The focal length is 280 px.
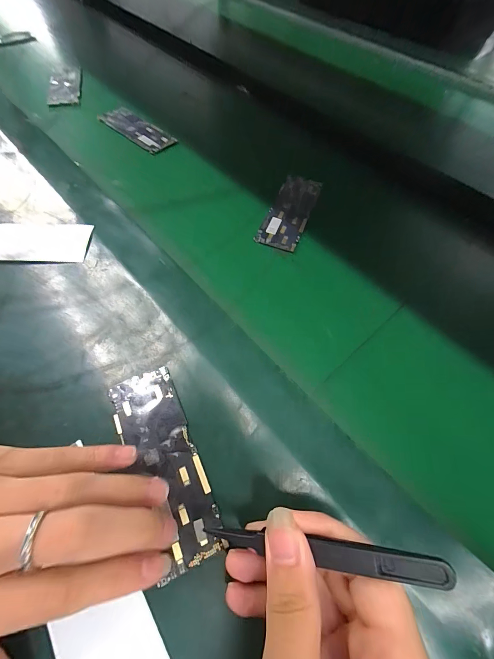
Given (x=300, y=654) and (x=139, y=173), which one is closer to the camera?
(x=300, y=654)

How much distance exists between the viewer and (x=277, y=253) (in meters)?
0.297

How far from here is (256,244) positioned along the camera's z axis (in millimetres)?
298

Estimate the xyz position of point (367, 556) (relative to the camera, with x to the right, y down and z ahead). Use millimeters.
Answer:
(52, 97, 119)

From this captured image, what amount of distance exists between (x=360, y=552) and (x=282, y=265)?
248 mm

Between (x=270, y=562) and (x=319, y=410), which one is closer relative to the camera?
(x=270, y=562)

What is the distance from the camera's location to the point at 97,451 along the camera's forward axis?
0.543 feet

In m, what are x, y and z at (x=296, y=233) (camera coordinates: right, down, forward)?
(0.053, -0.102, 0.297)

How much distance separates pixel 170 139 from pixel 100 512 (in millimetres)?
417

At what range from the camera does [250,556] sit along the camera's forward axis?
0.482 ft

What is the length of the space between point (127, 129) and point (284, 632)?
0.514m

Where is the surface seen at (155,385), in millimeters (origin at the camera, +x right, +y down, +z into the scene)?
(-69, 42, 210)

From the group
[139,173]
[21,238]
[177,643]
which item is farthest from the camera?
[139,173]

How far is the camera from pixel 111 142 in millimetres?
376

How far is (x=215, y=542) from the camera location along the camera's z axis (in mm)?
167

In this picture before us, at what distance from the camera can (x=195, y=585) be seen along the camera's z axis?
163mm

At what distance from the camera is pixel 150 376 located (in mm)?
214

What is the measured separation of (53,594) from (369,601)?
0.135m

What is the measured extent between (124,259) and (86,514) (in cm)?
21.9

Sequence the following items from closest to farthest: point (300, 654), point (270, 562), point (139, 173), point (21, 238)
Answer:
point (300, 654)
point (270, 562)
point (21, 238)
point (139, 173)

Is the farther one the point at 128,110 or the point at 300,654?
the point at 128,110

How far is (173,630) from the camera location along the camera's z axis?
0.495 ft

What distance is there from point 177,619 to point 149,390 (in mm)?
131
